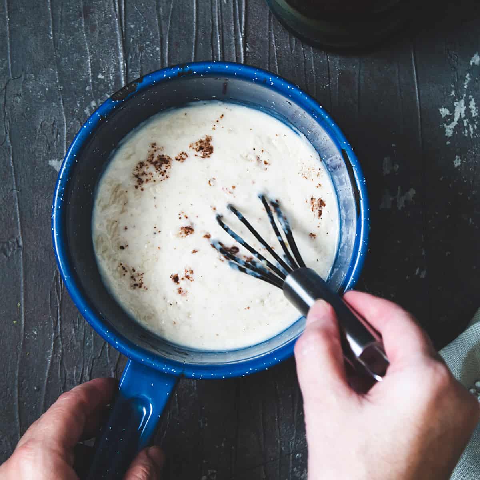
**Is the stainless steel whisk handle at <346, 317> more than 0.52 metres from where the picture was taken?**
No

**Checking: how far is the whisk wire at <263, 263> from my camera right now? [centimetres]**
42.2 centimetres

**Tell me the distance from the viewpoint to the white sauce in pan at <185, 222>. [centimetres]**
41.8 centimetres

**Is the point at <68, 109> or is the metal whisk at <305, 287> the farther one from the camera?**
The point at <68, 109>

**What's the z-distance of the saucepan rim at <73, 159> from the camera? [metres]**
0.391 metres

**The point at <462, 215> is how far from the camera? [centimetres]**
45.2 centimetres

